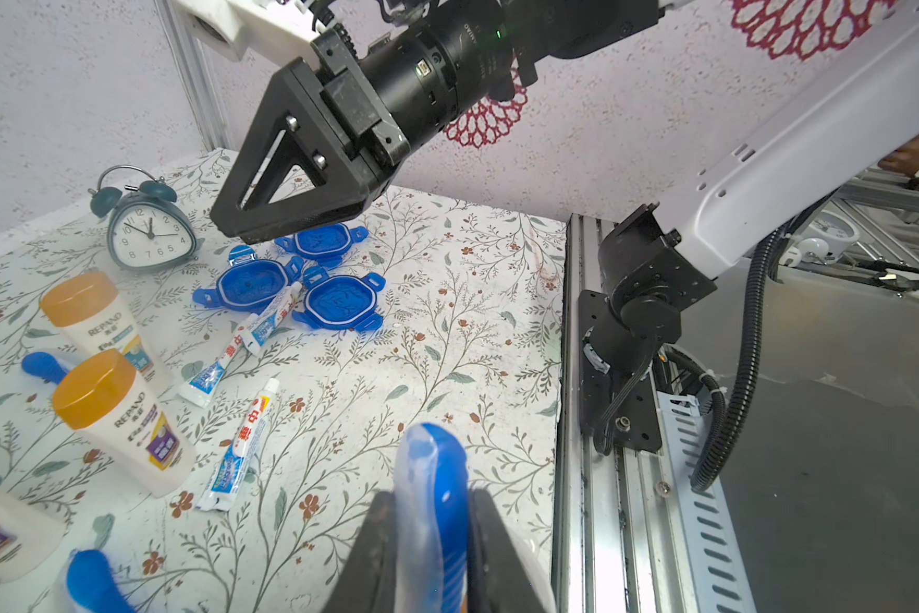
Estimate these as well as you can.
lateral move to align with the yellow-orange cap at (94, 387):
19.7 centimetres left
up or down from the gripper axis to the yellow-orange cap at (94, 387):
down
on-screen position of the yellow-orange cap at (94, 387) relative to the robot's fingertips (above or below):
above
